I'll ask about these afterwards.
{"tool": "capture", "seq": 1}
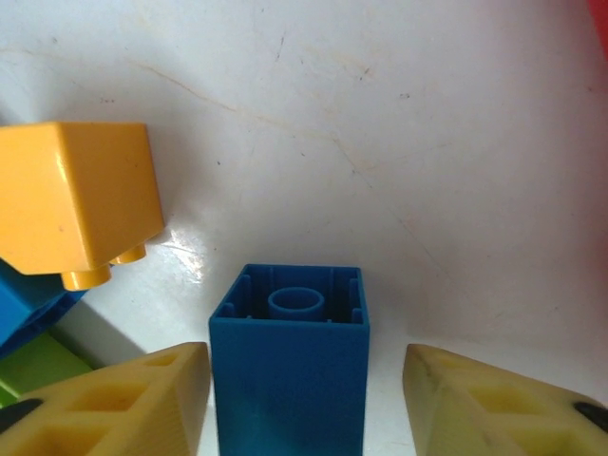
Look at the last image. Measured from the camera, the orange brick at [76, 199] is 71 mm away.
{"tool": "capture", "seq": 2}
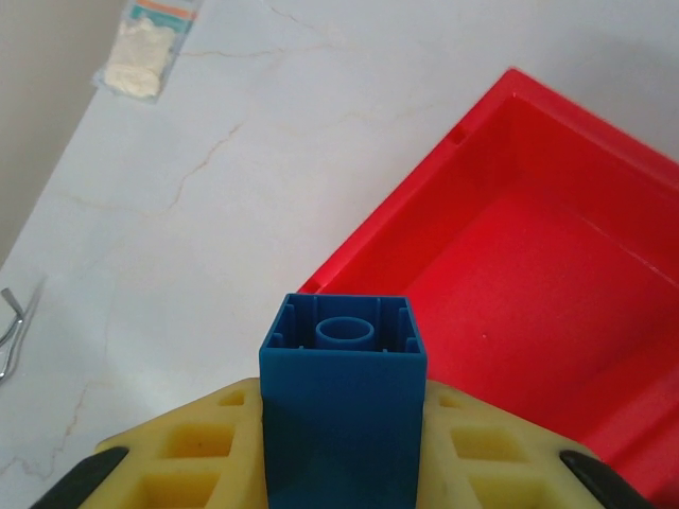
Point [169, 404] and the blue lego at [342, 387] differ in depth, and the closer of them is the blue lego at [342, 387].
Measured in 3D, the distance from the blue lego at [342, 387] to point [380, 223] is 108 mm.
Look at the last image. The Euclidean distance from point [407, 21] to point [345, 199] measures 134 mm.
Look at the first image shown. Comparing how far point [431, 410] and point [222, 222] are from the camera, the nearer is point [431, 410].
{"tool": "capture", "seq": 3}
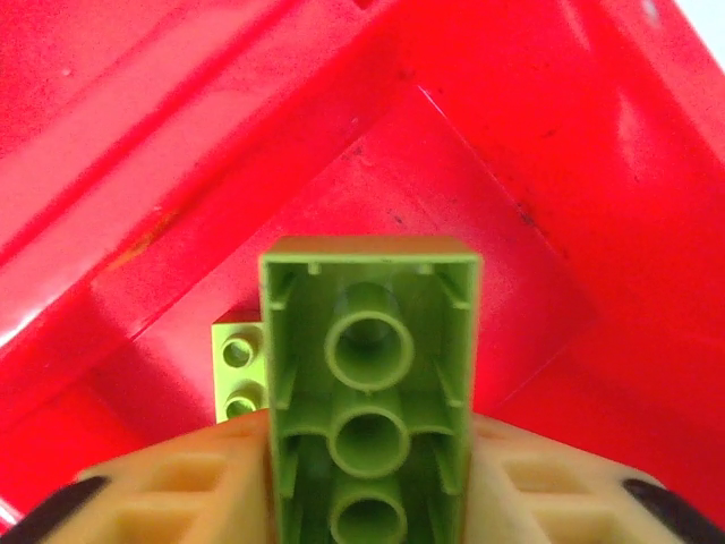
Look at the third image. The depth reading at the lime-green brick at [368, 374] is 73 mm.
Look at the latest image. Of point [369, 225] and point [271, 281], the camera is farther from point [369, 225].
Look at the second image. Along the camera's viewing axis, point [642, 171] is 145 mm out.
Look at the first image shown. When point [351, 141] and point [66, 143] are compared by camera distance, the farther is point [351, 141].
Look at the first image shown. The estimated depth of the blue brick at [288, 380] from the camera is 77 mm.
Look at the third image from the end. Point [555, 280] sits 97 mm from the camera.
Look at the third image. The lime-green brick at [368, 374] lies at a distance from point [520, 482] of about 30 mm.
